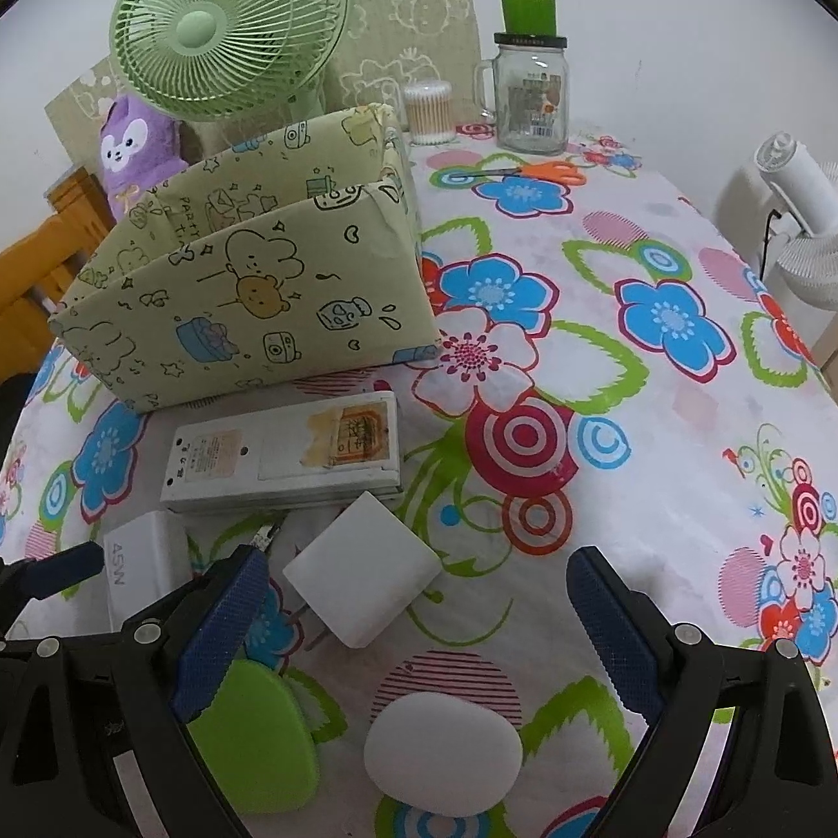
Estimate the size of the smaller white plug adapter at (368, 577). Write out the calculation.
Real size: about 4.1 cm
Opposite edges: (323, 529), (402, 612)
Size in pixels = sqrt((402 - 323)^2 + (612 - 529)^2) = 115 px
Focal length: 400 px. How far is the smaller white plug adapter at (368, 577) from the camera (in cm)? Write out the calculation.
Distance from the camera = focal length * real size / size in pixels = 400 * 4.1 / 115 = 14.3 cm
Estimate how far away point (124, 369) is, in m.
0.18
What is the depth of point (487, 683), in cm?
12.8
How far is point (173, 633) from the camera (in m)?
0.07
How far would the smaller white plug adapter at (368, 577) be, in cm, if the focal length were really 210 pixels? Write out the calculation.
Distance from the camera = focal length * real size / size in pixels = 210 * 4.1 / 115 = 7.5 cm
